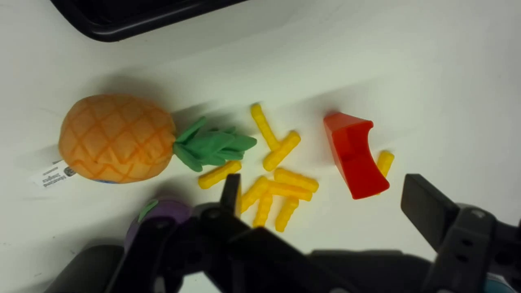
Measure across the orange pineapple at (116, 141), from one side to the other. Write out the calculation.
True size: about 7.9 cm
Edge pixels: (110, 182), (124, 94)
Apparent size = sqrt((124 - 110)^2 + (182 - 94)^2) = 89 px
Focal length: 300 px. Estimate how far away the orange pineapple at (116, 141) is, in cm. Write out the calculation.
Depth = focal length * true size / apparent size = 300 * 7.9 / 89 = 26.6 cm
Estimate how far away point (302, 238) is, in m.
0.382
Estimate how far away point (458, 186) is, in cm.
37.2
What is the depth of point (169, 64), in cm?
30.3
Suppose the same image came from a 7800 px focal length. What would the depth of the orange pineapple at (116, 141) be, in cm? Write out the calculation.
Depth = focal length * true size / apparent size = 7800 * 7.9 / 89 = 692.4 cm
